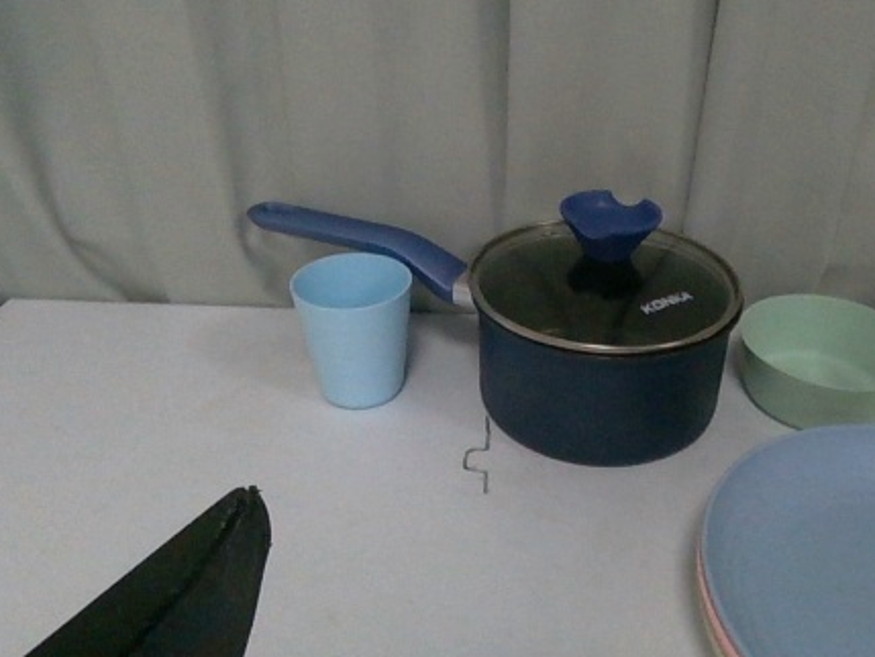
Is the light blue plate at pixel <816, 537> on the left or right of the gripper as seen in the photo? Right.
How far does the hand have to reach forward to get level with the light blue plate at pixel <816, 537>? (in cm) Around 24.2 centimetres forward.
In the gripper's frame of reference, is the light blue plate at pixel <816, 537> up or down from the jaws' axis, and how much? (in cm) Shift 24.7 centimetres down.
